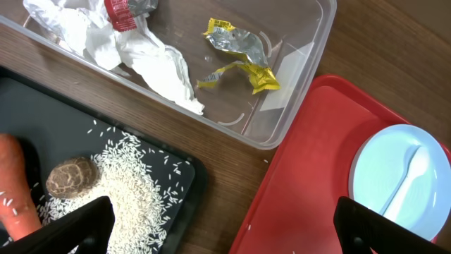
Q: Along the approach direction, how far must the gripper still advance to reach the light blue plate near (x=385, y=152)? Measure in centimetres. Leave out the unit.
A: 23.0
Q: fingertips to the white spoon, forward component along the tool axis only? Measure in centimetres. Leave out the unit.
A: 22.6
Q: Where is the black tray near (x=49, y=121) left-right relative to the gripper fingers, and how far? Measure in centimetres.
A: left: 20.1
Q: Need depth of the black tray from the camera. Measure in centimetres. Leave out the unit.
A: 25.9
Q: Left/right offset of the light blue plate with respect to the end effector? Measure in centimetres.
A: right: 24.9
